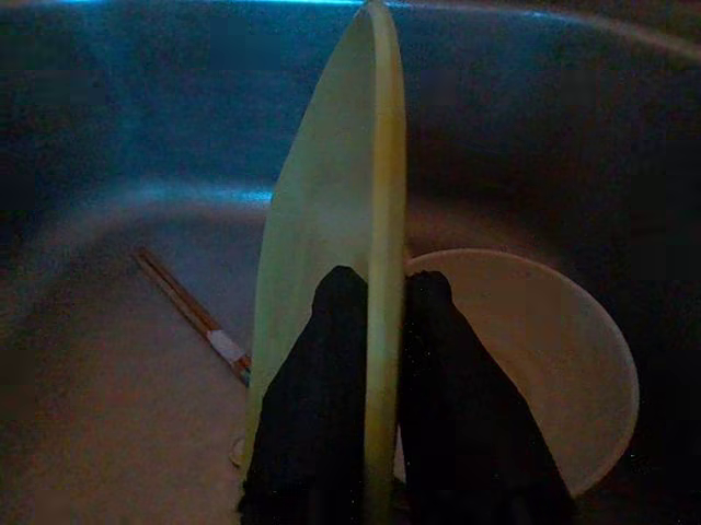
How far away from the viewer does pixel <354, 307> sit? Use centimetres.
7.6 cm from the camera.

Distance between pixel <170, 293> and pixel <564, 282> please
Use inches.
Estimated: 10.8 in.

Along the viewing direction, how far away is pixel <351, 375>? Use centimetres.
6.5 cm or so.

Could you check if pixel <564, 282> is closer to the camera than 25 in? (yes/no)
yes

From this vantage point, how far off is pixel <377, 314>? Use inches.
I'd say 2.8 in.

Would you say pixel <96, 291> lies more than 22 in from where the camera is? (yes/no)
no

